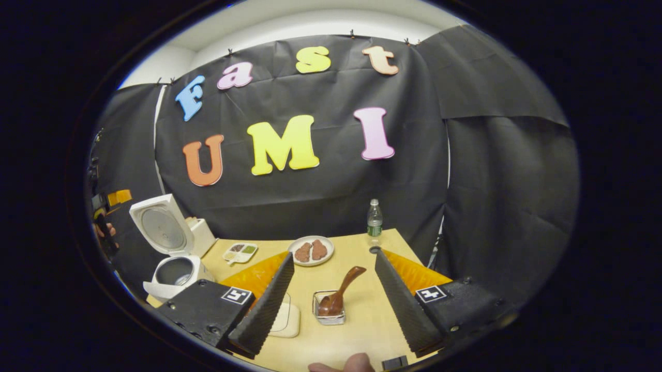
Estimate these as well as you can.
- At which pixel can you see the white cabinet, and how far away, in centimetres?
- not visible
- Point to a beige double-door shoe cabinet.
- not visible
